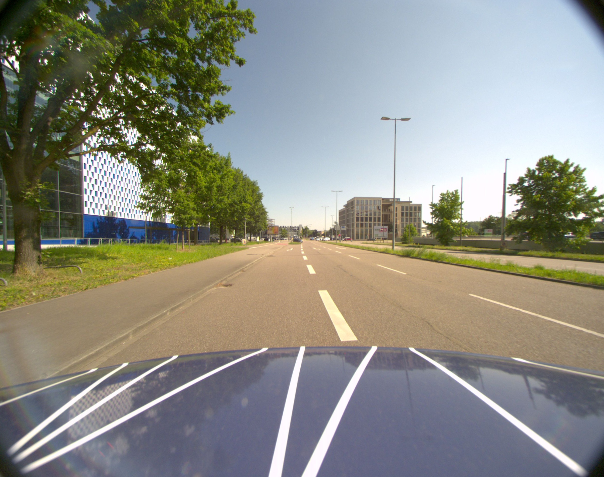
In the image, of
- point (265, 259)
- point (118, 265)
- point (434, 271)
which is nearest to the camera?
point (434, 271)

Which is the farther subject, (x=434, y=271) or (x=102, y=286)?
(x=434, y=271)

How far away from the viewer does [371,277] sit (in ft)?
28.1

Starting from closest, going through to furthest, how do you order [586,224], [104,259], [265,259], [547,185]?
[104,259] < [265,259] < [586,224] < [547,185]

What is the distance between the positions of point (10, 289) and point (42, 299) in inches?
77.9

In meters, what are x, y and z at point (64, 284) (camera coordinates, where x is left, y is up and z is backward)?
(7.90, -1.44, -7.03)

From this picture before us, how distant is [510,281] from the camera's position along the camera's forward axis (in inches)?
286

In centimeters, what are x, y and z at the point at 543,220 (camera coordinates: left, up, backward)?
(-2526, 217, -2224)

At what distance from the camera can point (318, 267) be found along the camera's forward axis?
11991 millimetres

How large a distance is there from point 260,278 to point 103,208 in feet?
104

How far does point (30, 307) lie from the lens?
4772mm

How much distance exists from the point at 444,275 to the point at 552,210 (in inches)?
959

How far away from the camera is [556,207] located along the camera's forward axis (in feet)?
70.1

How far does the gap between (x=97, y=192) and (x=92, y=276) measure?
2745 centimetres

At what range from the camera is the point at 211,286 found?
718 cm

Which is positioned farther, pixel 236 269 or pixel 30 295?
pixel 236 269

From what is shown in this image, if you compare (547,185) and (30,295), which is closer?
(30,295)

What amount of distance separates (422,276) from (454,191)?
3795 cm

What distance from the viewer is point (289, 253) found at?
2270 cm

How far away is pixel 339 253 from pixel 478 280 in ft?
44.0

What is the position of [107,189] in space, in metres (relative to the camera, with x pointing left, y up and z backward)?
(26.55, 6.97, -28.83)

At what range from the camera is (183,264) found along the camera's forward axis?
11.6 metres

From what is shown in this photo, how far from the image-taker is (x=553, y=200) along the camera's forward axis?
74.0 ft
